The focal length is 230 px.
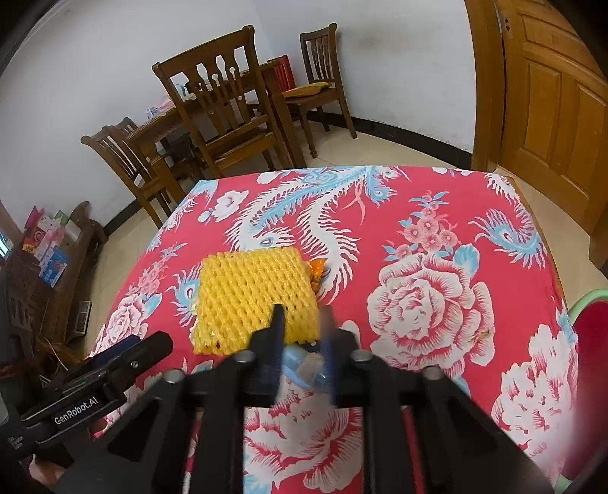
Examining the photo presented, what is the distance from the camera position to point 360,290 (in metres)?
0.192

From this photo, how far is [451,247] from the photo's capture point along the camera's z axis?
0.191 m

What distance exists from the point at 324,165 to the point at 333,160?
82 millimetres

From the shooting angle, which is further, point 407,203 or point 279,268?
point 407,203

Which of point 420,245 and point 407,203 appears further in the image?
point 407,203

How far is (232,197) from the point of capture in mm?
354

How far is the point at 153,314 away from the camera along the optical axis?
0.237 m

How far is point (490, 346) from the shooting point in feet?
0.404

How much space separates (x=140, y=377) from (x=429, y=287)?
0.302 meters

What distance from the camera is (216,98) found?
0.754m

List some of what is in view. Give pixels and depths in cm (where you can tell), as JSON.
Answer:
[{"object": "light-blue scrap", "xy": [299, 365], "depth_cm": 13.9}, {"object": "orange wrapper", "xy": [317, 267], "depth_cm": 20.2}, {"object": "yellow foam fruit net", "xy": [254, 296]}, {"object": "red-seated stool", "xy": [593, 341]}]

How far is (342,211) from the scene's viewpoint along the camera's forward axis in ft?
0.862

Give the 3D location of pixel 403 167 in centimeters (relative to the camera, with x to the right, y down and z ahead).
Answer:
(14.3, -11.9, 29.2)

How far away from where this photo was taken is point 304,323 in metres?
0.148

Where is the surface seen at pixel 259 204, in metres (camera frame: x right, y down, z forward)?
(-0.059, -0.066, 0.317)

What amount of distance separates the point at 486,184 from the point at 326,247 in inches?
9.28

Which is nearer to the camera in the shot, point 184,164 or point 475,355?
point 475,355

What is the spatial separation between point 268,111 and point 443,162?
1046 millimetres
